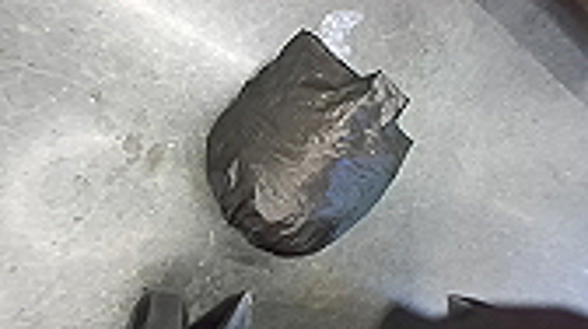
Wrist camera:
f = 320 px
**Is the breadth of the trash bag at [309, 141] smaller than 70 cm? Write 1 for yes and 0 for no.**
1

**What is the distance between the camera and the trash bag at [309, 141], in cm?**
about 42.5 cm

